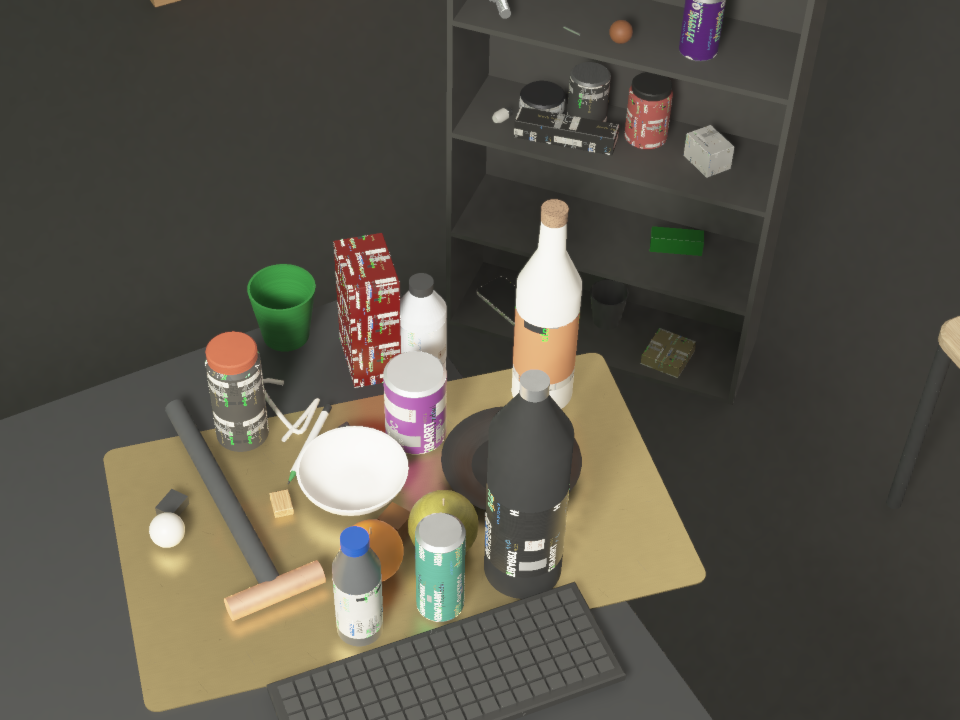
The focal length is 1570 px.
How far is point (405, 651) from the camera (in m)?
1.676
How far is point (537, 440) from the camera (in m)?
1.569
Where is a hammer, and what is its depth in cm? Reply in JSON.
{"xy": [241, 528], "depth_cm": 177.4}
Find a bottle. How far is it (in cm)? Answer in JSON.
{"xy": [357, 589], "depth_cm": 162.2}
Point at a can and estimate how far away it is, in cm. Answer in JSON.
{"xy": [416, 401], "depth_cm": 181.3}
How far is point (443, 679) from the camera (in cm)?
165.7
